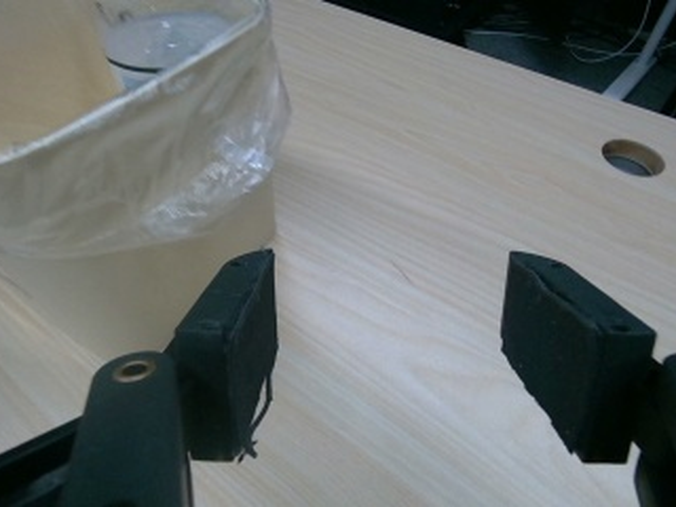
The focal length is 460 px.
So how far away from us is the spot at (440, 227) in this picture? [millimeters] Close to 322 millimeters.
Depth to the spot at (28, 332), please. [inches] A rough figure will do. It's about 10 inches away.
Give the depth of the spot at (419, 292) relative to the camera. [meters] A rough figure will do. Close to 0.29 meters.
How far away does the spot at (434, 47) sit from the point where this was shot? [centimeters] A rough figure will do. Roughly 49 centimeters.
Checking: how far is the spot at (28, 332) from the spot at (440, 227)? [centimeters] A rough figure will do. Around 26 centimeters.
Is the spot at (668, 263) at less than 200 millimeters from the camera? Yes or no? no
